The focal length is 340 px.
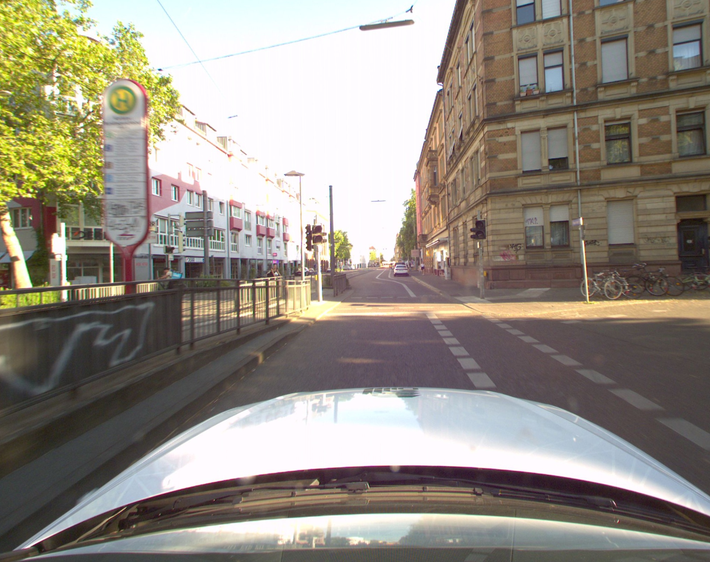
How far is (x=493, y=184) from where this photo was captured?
16.2 metres

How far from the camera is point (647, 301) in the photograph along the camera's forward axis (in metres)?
9.80

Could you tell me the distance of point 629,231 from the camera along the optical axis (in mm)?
14413

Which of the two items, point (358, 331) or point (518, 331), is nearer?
point (518, 331)

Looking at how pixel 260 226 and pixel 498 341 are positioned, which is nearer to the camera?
pixel 498 341

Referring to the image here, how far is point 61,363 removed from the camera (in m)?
3.07

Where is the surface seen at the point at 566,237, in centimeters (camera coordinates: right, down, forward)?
(1047, -211, 1574)

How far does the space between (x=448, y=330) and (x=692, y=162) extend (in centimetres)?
1513

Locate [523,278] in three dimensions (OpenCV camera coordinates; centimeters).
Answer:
(828, -12, 1594)

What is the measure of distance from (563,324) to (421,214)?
45.7 metres

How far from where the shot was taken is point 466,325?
7745 mm

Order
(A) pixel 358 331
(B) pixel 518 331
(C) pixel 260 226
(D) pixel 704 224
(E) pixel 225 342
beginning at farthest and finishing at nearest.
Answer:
(C) pixel 260 226 > (D) pixel 704 224 > (A) pixel 358 331 > (B) pixel 518 331 > (E) pixel 225 342

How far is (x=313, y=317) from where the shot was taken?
9624 millimetres

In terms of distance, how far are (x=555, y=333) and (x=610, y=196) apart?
472 inches

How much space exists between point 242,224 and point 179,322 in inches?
1767

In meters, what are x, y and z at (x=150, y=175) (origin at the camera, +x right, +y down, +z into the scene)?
(-2.38, -1.23, 4.19)

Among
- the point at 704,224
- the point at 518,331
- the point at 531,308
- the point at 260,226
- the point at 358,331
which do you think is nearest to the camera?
the point at 518,331

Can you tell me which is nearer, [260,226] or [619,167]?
[619,167]

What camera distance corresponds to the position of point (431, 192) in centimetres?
3289

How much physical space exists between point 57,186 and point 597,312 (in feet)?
92.1

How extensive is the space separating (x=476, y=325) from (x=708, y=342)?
3953 millimetres

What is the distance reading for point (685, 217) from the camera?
13431 mm

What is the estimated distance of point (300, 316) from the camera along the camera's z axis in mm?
9662
